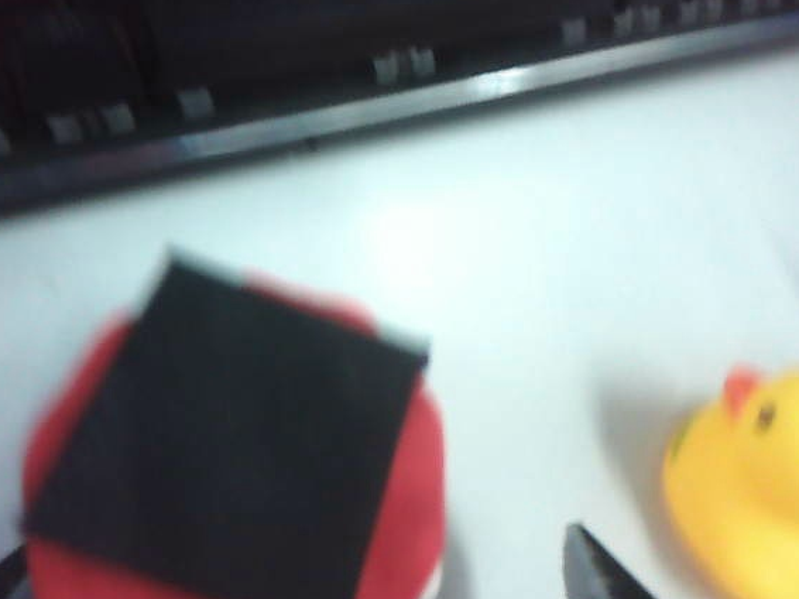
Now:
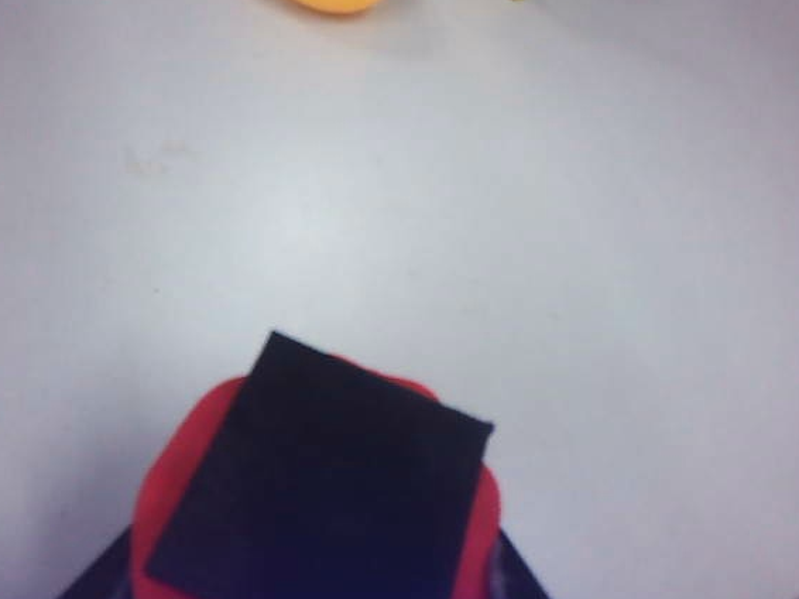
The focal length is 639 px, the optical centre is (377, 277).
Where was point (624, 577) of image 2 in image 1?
out of view
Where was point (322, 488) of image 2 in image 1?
moved
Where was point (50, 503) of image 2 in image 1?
out of view
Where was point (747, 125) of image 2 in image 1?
out of view
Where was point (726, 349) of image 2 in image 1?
out of view
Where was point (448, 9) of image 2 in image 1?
out of view
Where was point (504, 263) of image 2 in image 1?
out of view
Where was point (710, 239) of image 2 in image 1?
out of view
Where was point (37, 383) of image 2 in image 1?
out of view
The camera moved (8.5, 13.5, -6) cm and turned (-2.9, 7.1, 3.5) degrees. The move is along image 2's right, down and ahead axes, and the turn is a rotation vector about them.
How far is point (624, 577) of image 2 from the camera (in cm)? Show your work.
In image 1: out of view, so can't triangulate
Estimated depth ≈ 14.4 cm
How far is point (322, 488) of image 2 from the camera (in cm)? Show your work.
In image 1: it moved, so can't triangulate
Estimated depth ≈ 7.8 cm
